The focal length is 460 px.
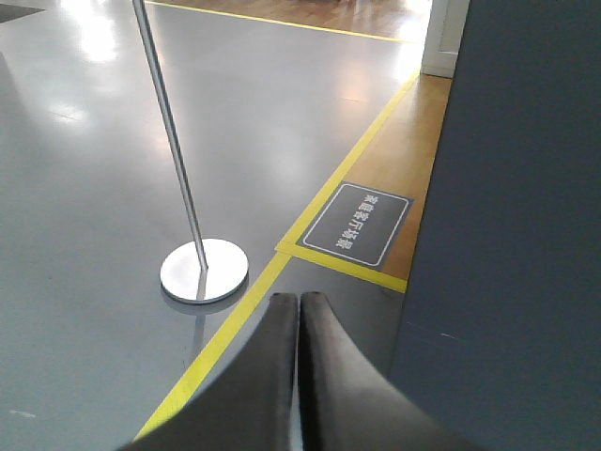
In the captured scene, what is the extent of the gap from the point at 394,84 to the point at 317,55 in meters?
0.682

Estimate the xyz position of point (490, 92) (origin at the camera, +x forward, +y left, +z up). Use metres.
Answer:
(0.425, -0.176, 0.108)

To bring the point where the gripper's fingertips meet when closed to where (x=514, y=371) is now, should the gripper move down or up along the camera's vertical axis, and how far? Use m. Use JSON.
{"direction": "down", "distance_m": 0.181}

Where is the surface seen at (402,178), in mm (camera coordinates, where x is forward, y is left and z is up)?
(1954, -441, 136)

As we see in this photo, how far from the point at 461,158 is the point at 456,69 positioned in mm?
90

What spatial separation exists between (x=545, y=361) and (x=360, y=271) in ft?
3.053

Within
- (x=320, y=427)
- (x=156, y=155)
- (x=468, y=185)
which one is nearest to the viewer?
(x=320, y=427)

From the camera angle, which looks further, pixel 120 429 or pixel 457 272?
pixel 120 429

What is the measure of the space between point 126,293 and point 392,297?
32.01 inches

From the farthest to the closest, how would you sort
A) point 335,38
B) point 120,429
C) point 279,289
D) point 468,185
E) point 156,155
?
point 335,38 → point 156,155 → point 279,289 → point 120,429 → point 468,185

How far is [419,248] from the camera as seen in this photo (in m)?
0.568

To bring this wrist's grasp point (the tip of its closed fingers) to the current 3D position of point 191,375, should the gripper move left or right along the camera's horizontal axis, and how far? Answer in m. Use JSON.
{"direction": "left", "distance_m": 0.273}

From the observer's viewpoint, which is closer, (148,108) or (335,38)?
(148,108)

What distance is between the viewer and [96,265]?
1.527 metres

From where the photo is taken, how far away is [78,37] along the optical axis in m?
3.443

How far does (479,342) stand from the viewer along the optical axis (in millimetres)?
604

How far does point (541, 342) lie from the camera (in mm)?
563

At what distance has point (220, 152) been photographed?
2.128m

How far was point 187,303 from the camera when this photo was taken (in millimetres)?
1382

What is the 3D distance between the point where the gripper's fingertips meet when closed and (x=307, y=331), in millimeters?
25

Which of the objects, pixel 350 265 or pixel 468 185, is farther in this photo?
pixel 350 265

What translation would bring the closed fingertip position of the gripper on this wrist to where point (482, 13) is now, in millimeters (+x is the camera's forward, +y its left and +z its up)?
(274, -156, 197)

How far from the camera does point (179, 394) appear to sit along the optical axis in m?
1.153

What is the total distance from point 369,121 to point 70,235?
148.3 centimetres

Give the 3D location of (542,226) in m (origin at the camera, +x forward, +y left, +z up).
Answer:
(0.479, -0.251, -0.017)

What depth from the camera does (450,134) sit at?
1.521 ft

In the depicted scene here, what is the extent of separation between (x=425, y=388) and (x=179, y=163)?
2.662 feet
